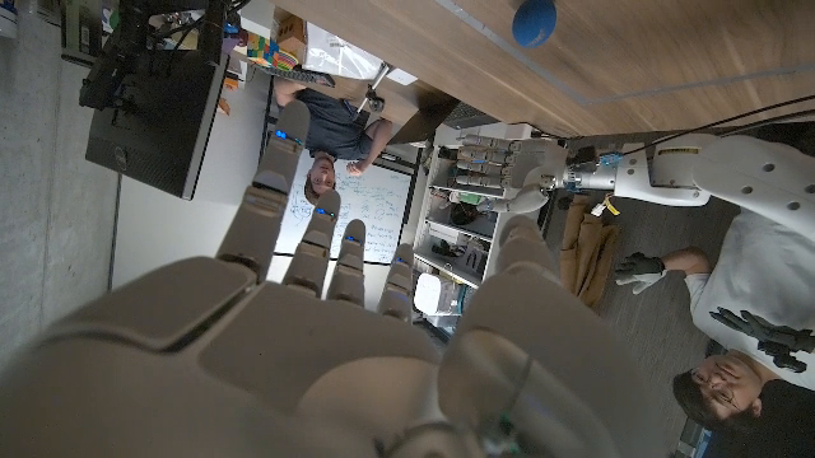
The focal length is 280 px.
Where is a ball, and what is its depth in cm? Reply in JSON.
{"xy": [532, 20], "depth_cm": 37.4}
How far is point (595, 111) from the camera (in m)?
0.672
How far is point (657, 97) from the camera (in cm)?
55.4
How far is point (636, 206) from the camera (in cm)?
168.8
